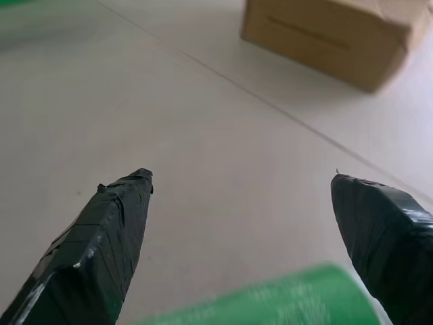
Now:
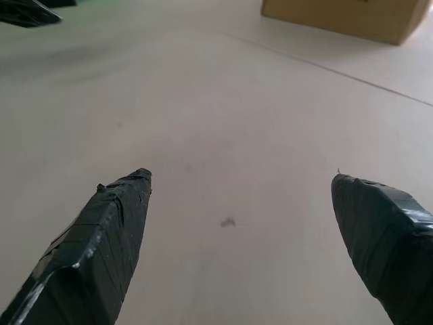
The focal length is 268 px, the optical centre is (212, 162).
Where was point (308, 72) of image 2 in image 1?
[282, 123]
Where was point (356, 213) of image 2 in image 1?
on the gripper
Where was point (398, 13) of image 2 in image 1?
[374, 62]
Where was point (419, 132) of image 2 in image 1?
hidden
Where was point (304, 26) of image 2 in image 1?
[283, 58]
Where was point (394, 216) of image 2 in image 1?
on the gripper
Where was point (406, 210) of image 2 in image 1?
on the gripper
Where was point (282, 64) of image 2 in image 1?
[257, 109]
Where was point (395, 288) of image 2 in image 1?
on the gripper
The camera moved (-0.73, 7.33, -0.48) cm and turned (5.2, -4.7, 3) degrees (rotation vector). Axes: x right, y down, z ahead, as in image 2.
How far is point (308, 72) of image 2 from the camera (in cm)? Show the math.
In image 1: (282, 123)
Lens distortion: small
With the camera's turn undone = (282, 123) rotated by (-5.2, 4.7, -3) degrees = (304, 143)
Parallax in y = 143 - 72 = 71 px
Pixels from centre = 143 - 162 = -19 px
Depth = (focal length * move down - pixels from centre * move ahead) / parallax = (268 * 7.33 - (-19) * (-0.48)) / 71 = (1964.44 - 9.12) / 71 = 1955.32 / 71 = 27.5 cm
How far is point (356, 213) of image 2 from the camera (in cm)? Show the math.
In image 1: it moves with the camera, so can't triangulate
Depth: about 8.4 cm
